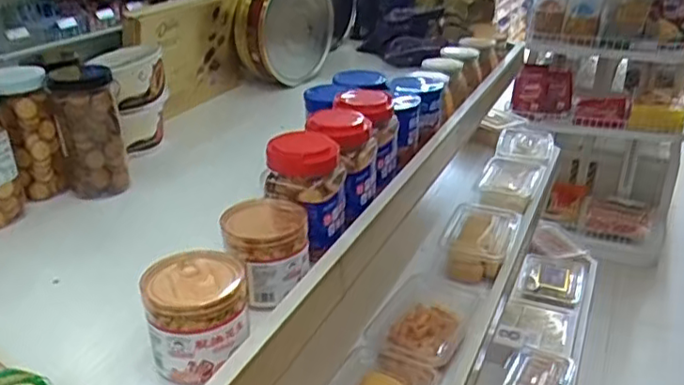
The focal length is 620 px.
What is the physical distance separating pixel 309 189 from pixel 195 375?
27.1 cm

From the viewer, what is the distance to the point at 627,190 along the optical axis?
8.833 ft

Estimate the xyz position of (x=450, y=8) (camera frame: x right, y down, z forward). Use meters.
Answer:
(0.384, -0.651, 2.213)

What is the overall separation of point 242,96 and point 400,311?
62.5cm

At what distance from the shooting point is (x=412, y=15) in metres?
2.22

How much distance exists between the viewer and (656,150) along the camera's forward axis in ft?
8.20

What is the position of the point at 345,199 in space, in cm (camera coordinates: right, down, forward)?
(0.4, 1.0, 84.5)

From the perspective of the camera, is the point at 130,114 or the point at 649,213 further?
the point at 649,213

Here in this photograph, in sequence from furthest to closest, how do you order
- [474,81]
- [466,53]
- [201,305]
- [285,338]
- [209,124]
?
[474,81]
[466,53]
[209,124]
[285,338]
[201,305]

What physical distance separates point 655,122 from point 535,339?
1019mm

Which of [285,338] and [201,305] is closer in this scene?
[201,305]

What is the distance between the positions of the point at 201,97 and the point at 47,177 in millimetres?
558

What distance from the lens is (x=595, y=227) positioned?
8.532ft

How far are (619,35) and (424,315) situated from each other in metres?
1.43

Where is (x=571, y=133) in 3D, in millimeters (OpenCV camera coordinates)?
(955, -244, 2597)

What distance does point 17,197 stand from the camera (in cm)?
94.3

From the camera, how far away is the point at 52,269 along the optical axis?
828mm

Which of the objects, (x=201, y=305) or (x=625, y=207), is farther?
(x=625, y=207)

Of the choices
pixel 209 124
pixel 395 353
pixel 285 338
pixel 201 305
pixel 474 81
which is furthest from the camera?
pixel 474 81

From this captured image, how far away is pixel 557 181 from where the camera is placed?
277.0 centimetres

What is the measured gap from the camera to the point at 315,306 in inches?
28.49

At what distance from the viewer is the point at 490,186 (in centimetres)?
145.9

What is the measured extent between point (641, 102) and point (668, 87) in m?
0.11
